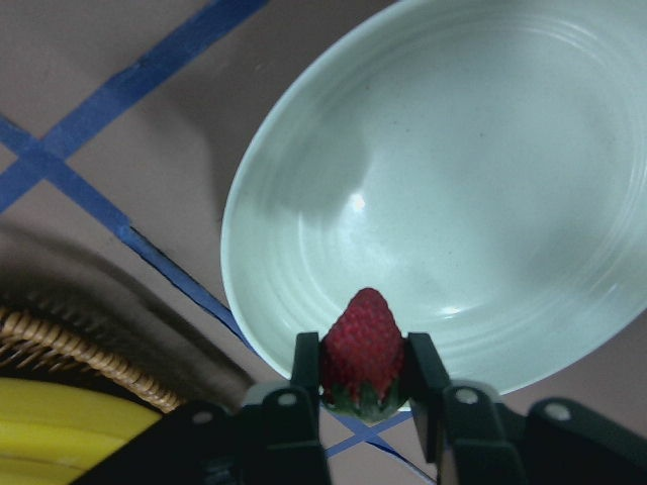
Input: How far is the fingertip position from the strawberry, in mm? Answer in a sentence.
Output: I estimate 23 mm.
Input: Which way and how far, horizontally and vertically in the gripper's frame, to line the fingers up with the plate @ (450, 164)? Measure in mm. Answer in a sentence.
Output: Move 33 mm to the right and 62 mm up.
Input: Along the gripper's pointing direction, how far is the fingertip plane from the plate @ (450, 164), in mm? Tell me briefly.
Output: 35 mm in the pointing direction.
